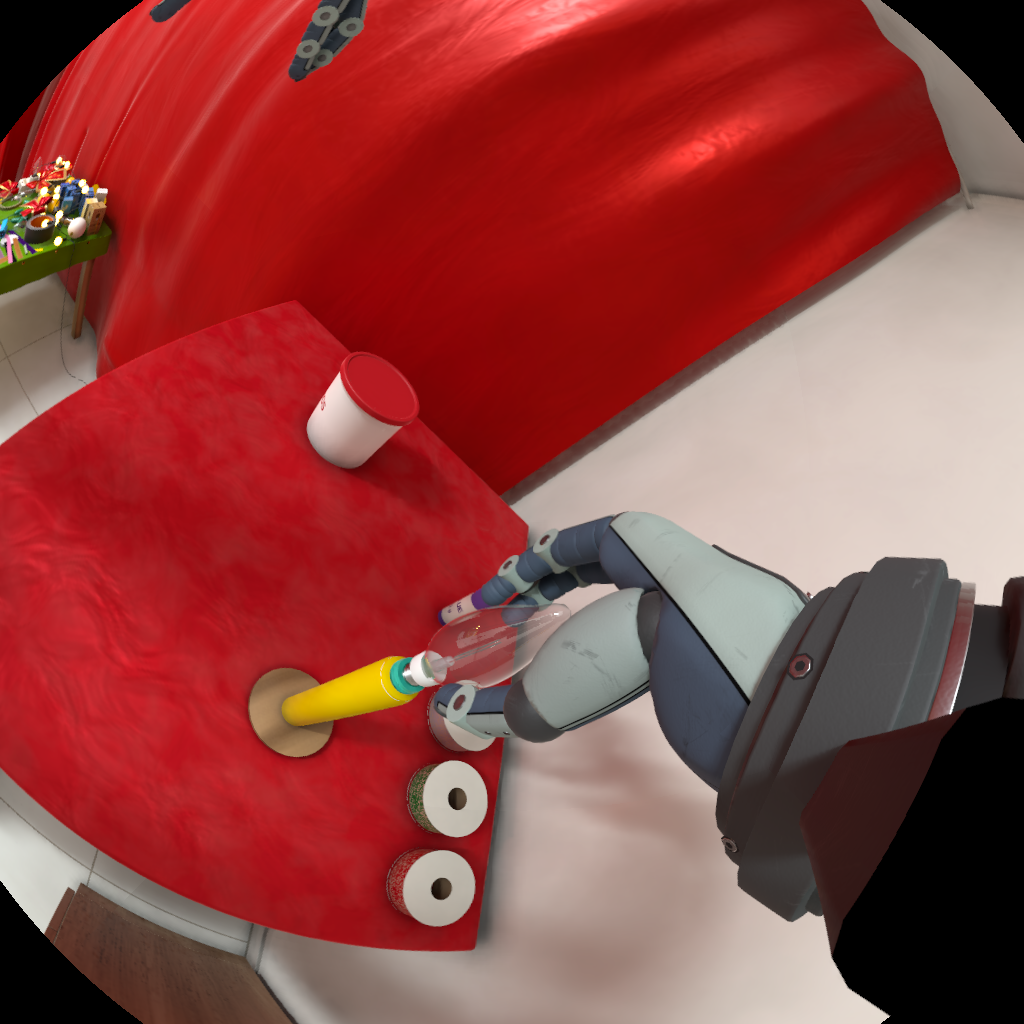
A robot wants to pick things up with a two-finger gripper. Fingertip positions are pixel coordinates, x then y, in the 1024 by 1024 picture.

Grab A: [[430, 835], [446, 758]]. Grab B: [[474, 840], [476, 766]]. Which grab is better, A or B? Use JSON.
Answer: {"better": "A", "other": "slips"}

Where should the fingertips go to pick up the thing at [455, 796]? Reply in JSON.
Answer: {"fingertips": [[444, 838], [445, 759]]}

